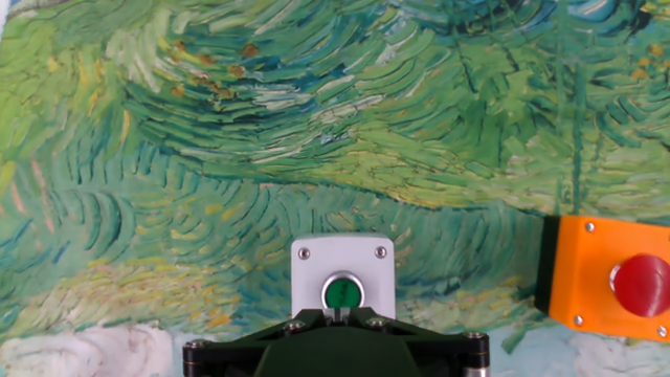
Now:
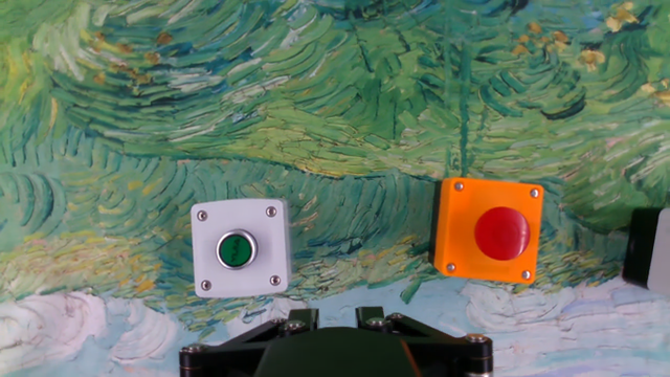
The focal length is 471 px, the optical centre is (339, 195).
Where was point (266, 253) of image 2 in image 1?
[374, 299]
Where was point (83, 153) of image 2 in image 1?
[156, 172]
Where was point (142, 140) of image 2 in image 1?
[224, 161]
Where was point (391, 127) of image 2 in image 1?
[495, 153]
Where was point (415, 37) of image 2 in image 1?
[524, 55]
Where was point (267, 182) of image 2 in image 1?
[356, 211]
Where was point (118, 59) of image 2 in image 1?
[199, 70]
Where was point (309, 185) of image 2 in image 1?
[402, 216]
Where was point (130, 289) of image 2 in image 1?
[201, 324]
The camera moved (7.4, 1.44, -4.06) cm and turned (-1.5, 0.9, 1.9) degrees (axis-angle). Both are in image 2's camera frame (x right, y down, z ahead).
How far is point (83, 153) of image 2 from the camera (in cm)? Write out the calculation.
Match in image 1: (156, 172)
Lens distortion: small
With the camera's turn undone = (156, 172) rotated by (1.5, -0.9, -1.9) degrees = (146, 166)
Shift in x = 146 - 83 = 63 px
Pixels from centre = 146 - 339 = -193 px
Depth = (focal length * move right - pixels from centre * move ahead) / shift = (471 * 7.4 - (-193) * (-4.06)) / 63 = (3485.4 - 783.58) / 63 = 2701.82 / 63 = 42.9 cm
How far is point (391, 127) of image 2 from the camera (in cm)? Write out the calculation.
Match in image 1: (495, 153)
Lens distortion: small
With the camera's turn undone = (495, 153) rotated by (1.5, -0.9, -1.9) degrees = (486, 136)
Shift in x = 486 - 391 = 95 px
Pixels from centre = 486 - 339 = 147 px
Depth = (focal length * move right - pixels from centre * move ahead) / shift = (471 * 7.4 - 147 * (-4.06)) / 95 = (3485.4 - (-596.82)) / 95 = 4082.22 / 95 = 43.0 cm
